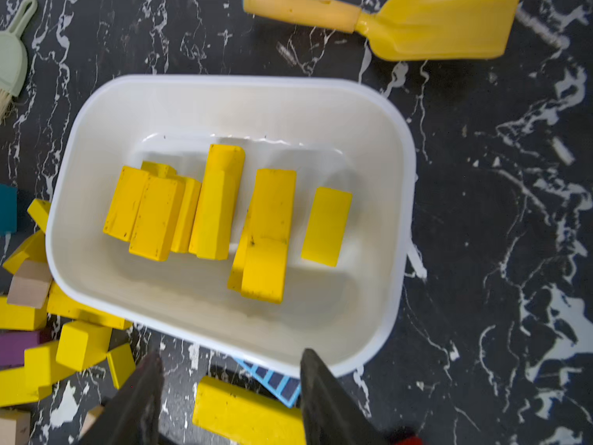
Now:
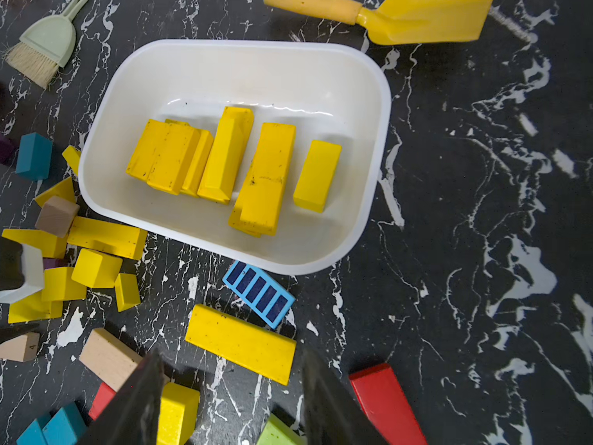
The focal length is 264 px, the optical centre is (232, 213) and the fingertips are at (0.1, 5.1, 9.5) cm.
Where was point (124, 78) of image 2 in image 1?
[88, 121]
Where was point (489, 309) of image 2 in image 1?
[529, 372]
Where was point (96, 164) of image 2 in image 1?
[67, 227]
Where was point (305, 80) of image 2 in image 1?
[304, 115]
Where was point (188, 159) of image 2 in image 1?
[174, 218]
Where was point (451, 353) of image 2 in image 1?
[489, 423]
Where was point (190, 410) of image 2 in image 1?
out of view
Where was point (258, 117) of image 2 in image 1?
[250, 153]
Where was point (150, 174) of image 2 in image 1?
[132, 237]
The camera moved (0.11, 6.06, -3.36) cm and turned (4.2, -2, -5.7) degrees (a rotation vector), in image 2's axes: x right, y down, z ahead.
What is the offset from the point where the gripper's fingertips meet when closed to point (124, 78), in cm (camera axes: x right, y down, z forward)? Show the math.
In image 1: (88, 121)
Lens distortion: small
With the camera's turn undone = (88, 121) rotated by (-4.2, 2, 5.7) degrees = (111, 131)
Parallax in y = 131 − 78 = 53 px
Pixels from centre = 131 − 213 = -82 px
Depth = (focal length × move down − pixels from centre × move ahead) / parallax = (264 × 6.06 − (-82) × (-3.36)) / 53 = (1599.84 − 275.52) / 53 = 1324.32 / 53 = 25.0 cm
Right of the camera ≈ -10.2 cm
Down from the camera ≈ -11.9 cm
Offset = (right, down, depth) − fingertips = (-10.2, -11.9, 25.0) − (0.1, 5.1, 9.5) = (-10.3, -17.0, 15.5) cm
Between the fingers? no
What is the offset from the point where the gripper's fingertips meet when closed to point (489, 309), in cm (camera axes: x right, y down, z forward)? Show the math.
In image 1: (529, 372)
Lens distortion: small
With the camera's turn undone = (529, 372) rotated by (-4.2, 2, 5.7) degrees = (548, 440)
Parallax in y = 440 − 309 = 131 px
Pixels from centre = 440 − 213 = 227 px
Depth = (focal length × move down − pixels from centre × move ahead) / parallax = (264 × 6.06 − 227 × (-3.36)) / 131 = (1599.84 − (-762.72)) / 131 = 2362.56 / 131 = 18.0 cm
Right of the camera ≈ 17.7 cm
Down from the camera ≈ 6.1 cm
Offset = (right, down, depth) − fingertips = (17.7, 6.1, 18.0) − (0.1, 5.1, 9.5) = (17.6, 1.0, 8.5) cm
Between the fingers? no
